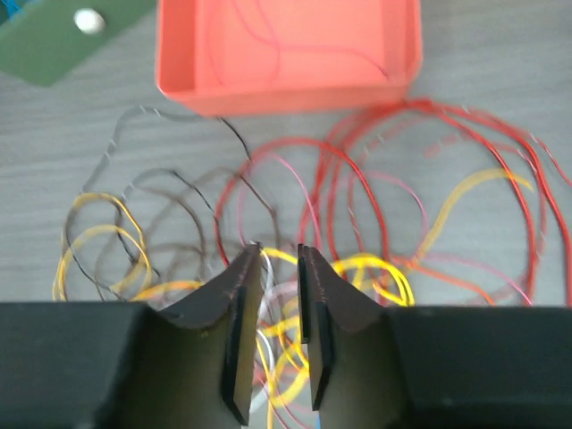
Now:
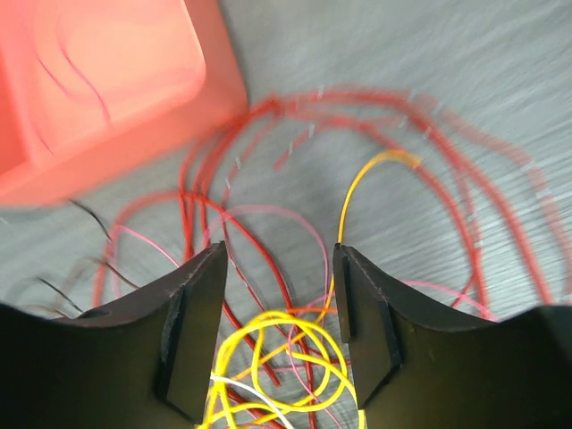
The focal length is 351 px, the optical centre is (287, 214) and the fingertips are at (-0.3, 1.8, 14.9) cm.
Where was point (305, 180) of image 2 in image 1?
[428, 169]
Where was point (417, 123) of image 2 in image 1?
[529, 158]
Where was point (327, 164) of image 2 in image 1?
[451, 163]
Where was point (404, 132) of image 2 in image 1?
[518, 161]
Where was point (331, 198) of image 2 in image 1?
[442, 189]
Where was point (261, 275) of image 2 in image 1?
[368, 227]
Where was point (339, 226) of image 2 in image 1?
[441, 211]
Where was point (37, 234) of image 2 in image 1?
[181, 135]
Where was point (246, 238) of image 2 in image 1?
[367, 197]
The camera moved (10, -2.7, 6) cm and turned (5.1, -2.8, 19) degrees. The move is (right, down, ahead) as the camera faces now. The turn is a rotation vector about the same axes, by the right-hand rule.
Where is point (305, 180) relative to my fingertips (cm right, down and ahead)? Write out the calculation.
Match in image 1: (428, 169)
Lens distortion: small
With the camera's turn undone = (428, 169) rotated by (-5.1, 2.8, -19) degrees = (428, 153)
Disparity in x = 428 - 305 = 123 px
Pixels from centre = 428 - 287 = 141 px
Depth = (focal length * move right - pixels from centre * move ahead) / disparity = (351 * 10 - 141 * 6) / 123 = (3510 - 846) / 123 = 2664 / 123 = 21.7 cm
Right of the camera = (x - centre x) * depth / focal length = (305 - 287) * 21.7 / 351 = 1.1 cm
Down from the camera = (y - centre y) * depth / focal length = (180 - 214) * 21.7 / 351 = -2.1 cm
Offset = (right, down, depth) - fingertips = (1.1, -2.1, 21.7) - (-0.3, 1.8, 14.9) = (1.4, -3.9, 6.8) cm
Between the fingers? no
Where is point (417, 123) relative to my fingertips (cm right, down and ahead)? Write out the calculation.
Match in image 1: (529, 158)
Lens distortion: small
With the camera's turn undone = (529, 158) rotated by (-5.1, 2.8, -19) degrees = (522, 109)
Disparity in x = 522 - 417 = 105 px
Pixels from centre = 522 - 287 = 235 px
Depth = (focal length * move right - pixels from centre * move ahead) / disparity = (351 * 10 - 235 * 6) / 105 = (3510 - 1410) / 105 = 2100 / 105 = 20.0 cm
Right of the camera = (x - centre x) * depth / focal length = (417 - 287) * 20.0 / 351 = 7.4 cm
Down from the camera = (y - centre y) * depth / focal length = (123 - 214) * 20.0 / 351 = -5.2 cm
Offset = (right, down, depth) - fingertips = (7.4, -5.2, 20.0) - (-0.3, 1.8, 14.9) = (7.7, -7.0, 5.1) cm
Between the fingers? no
